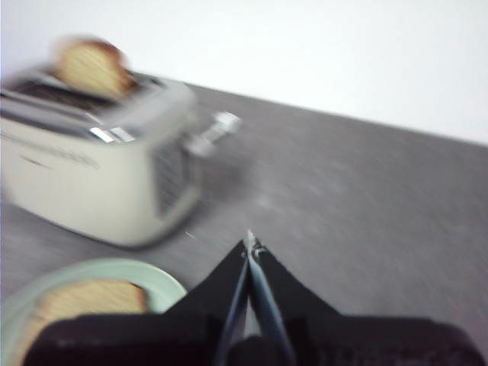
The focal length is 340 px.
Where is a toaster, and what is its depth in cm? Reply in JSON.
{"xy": [105, 168], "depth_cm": 35.2}
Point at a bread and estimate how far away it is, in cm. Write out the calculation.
Position in the image: (90, 68)
Endpoints: (59, 57), (131, 76)
Size in the image = sqrt((131 - 59)**2 + (76 - 57)**2) = 74 px
Actual size ~ 9.3 cm
Distance = focal length * actual size / size in the image = 340 * 9.3 / 74 = 42.7 cm
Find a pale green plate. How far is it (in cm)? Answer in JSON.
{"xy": [163, 289], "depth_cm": 38.8}
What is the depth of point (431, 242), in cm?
47.6
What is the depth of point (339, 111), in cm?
77.3
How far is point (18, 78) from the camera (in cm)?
42.4
